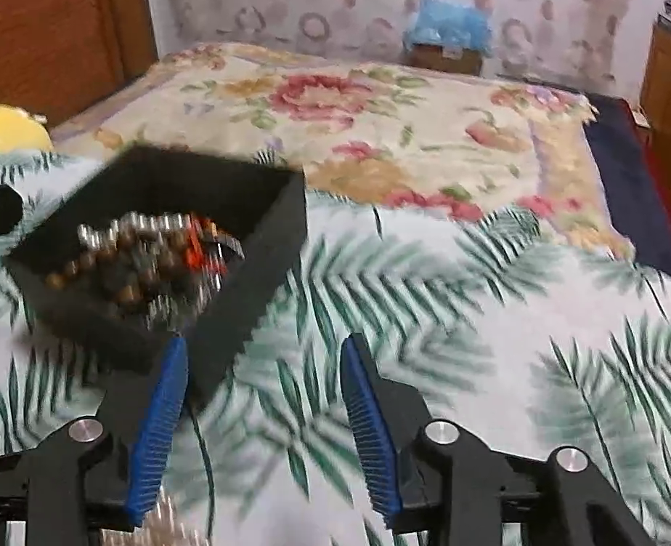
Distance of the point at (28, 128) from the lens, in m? It's roughly 0.614 m from the lens.
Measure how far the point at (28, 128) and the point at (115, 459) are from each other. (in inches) roughly 30.9 in
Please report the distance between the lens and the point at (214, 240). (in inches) I'd say 9.7 in.
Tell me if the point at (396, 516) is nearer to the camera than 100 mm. Yes.
